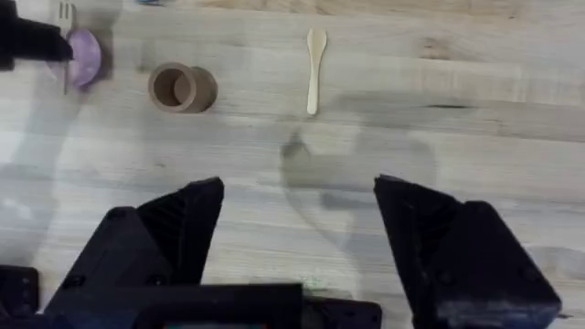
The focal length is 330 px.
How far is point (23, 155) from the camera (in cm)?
46.7
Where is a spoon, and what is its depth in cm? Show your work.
Pixel: (313, 56)
Opposite edges: (316, 29), (316, 113)
Span in pixels = 113 - 29 = 84 px
Physical span ≈ 10.6 cm
Depth = focal length * physical span / span in pixels = 330 * 10.6 / 84 = 41.6 cm
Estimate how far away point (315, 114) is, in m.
0.440
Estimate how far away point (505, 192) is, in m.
0.440
